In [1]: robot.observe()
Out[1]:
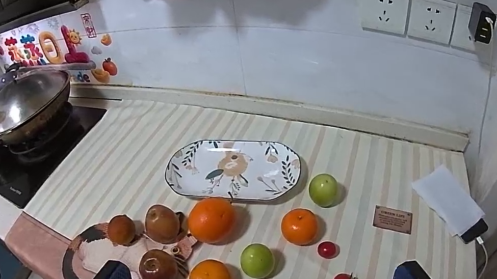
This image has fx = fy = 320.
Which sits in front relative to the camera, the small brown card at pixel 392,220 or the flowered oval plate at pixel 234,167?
The small brown card.
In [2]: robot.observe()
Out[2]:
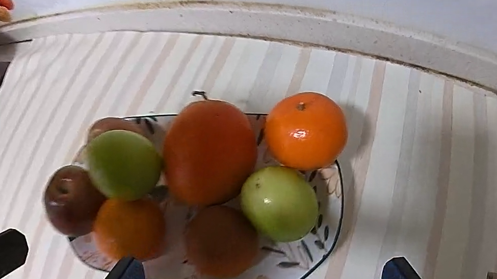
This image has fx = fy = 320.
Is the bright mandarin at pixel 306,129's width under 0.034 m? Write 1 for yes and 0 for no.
0
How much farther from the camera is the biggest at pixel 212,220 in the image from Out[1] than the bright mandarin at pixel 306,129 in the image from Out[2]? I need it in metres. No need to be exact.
0.29 m.
